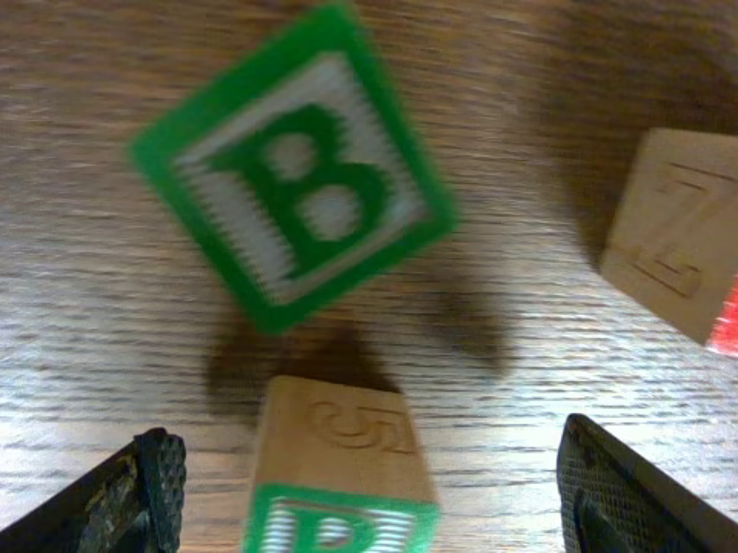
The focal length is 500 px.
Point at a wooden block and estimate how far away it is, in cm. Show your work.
Position in the image: (345, 493)
Endpoints: (257, 462), (431, 485)
Span in pixels = √((431 - 257)² + (485 - 462)²) = 176 px
True span ≈ 2.9 cm
Distance = focal length · true span / span in pixels = 500 · 2.9 / 176 = 8.2 cm
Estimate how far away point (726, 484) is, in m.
0.12
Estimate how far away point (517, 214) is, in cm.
9.3
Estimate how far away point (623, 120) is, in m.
0.09
